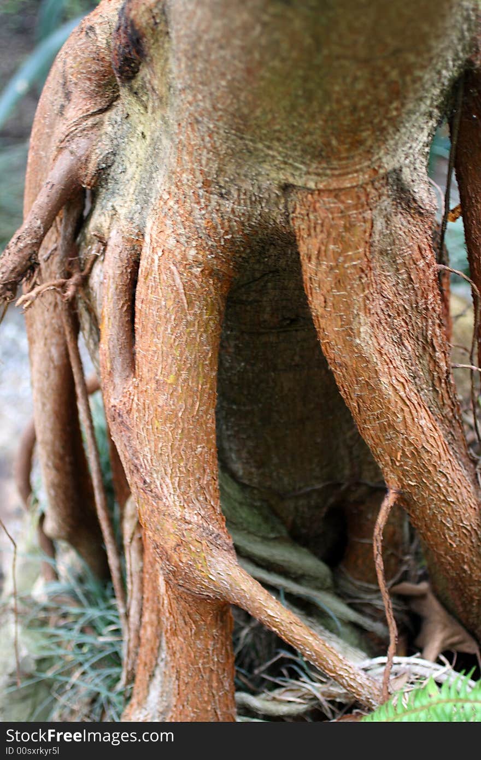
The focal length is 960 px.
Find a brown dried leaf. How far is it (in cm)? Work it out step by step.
Position in the image: (435, 623)
Endpoints: (403, 583), (478, 658)
Apparent size = sqrt((478 - 403)^2 + (658 - 583)^2) = 106 px
Physical size ≈ 11.1 cm
Depth = focal length * physical size / apparent size = 960 * 11.1 / 106 = 100.5 cm
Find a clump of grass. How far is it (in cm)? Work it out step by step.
Position in the image: (76, 650)
Endpoints: (70, 567), (82, 719)
Apparent size = sqrt((82 - 70)^2 + (719 - 567)^2) = 152 px
Physical size ≈ 19.6 cm
Depth = focal length * physical size / apparent size = 960 * 19.6 / 152 = 123.8 cm
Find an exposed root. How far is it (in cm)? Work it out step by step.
Position in the image: (95, 464)
Endpoints: (64, 306), (125, 628)
Apparent size = sqrt((125 - 64)^2 + (628 - 306)^2) = 328 px
Physical size ≈ 34.3 cm
Depth = focal length * physical size / apparent size = 960 * 34.3 / 328 = 100.4 cm
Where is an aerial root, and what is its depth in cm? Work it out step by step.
Position in the image: (383, 586)
Endpoints: (387, 490), (387, 699)
Apparent size = 699 - 490 = 209 px
Physical size ≈ 18.1 cm
Depth = focal length * physical size / apparent size = 960 * 18.1 / 209 = 83.1 cm
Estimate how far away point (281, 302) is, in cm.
91.3
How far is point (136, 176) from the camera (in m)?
0.856
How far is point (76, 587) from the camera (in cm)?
128.6
